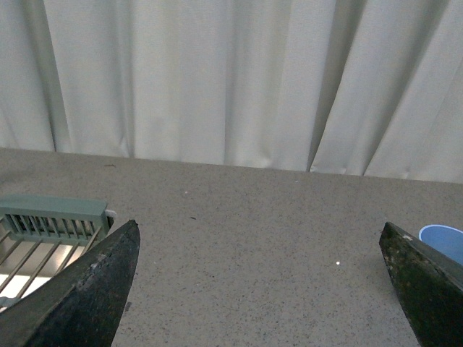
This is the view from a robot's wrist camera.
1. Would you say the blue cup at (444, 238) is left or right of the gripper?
Right!
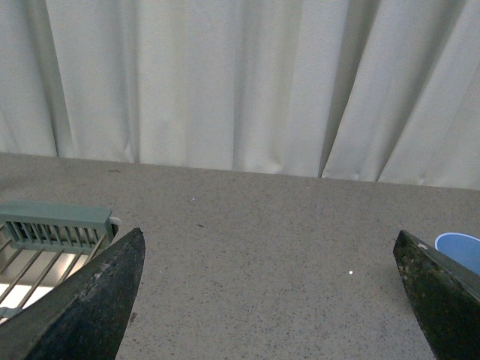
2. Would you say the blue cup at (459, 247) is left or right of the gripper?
Right!
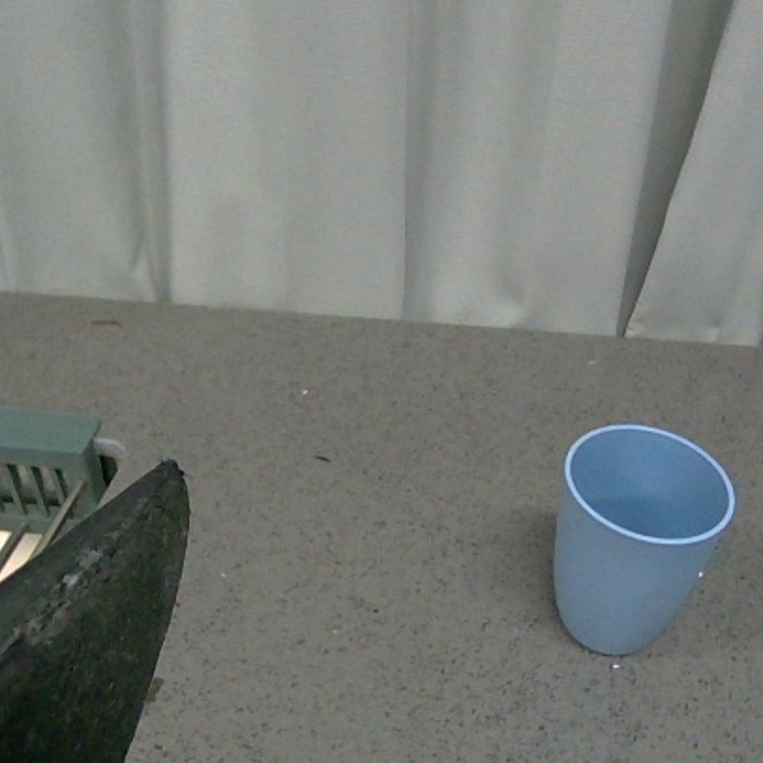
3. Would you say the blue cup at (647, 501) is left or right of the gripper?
Right!
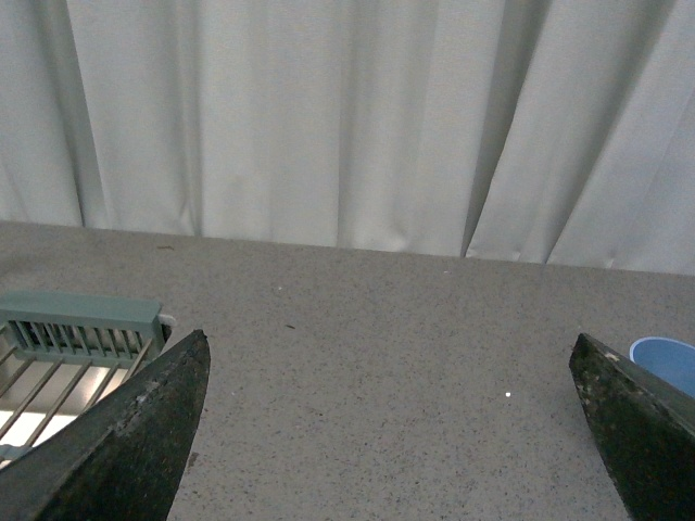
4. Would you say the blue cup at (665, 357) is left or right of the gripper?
Right!
